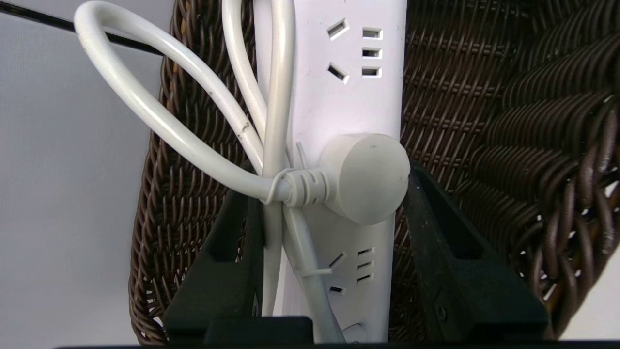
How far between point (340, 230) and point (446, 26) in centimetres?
14.3

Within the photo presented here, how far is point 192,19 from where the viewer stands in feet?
0.512

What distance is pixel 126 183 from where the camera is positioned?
18.0 centimetres

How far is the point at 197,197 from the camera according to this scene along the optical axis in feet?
0.675

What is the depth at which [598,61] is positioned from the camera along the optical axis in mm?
104

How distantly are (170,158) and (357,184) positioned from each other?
12.0cm

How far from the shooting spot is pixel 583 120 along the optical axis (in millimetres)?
99

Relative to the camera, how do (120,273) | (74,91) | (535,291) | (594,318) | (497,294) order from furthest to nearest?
(120,273), (594,318), (74,91), (535,291), (497,294)

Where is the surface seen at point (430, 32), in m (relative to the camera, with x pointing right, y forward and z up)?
(0.074, 0.188, 0.088)

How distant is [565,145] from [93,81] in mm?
198

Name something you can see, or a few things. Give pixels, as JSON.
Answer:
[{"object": "coiled cord", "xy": [194, 126]}]

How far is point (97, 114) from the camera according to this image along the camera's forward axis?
6.07 inches

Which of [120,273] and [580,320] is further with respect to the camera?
[120,273]

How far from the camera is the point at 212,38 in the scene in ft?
0.550

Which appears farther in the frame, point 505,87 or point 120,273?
point 120,273

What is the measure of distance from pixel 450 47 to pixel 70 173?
220mm

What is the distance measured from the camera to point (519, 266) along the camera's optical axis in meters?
0.107

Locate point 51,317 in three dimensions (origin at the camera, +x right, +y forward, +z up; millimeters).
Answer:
(-152, 182, -83)
